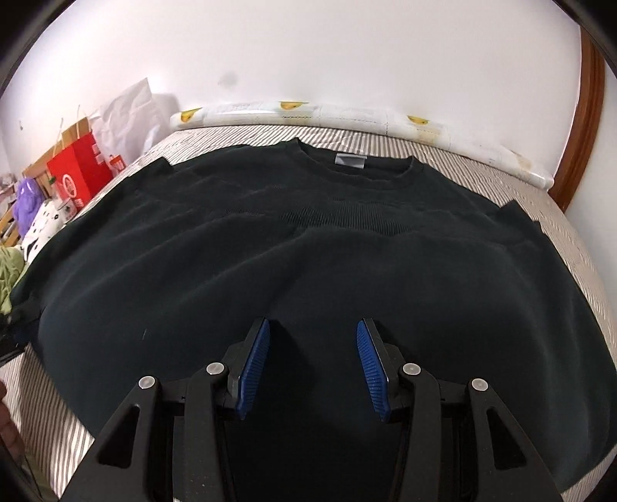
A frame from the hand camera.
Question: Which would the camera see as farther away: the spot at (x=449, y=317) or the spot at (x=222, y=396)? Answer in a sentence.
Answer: That's the spot at (x=449, y=317).

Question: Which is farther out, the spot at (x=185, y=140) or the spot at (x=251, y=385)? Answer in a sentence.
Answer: The spot at (x=185, y=140) sits farther back.

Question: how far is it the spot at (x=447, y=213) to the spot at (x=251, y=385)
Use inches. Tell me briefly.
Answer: Around 8.6 inches.

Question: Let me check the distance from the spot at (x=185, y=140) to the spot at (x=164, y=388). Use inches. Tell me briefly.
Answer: Straight line: 18.9 inches.

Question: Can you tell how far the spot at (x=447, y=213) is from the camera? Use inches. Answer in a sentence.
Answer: That's 8.0 inches.

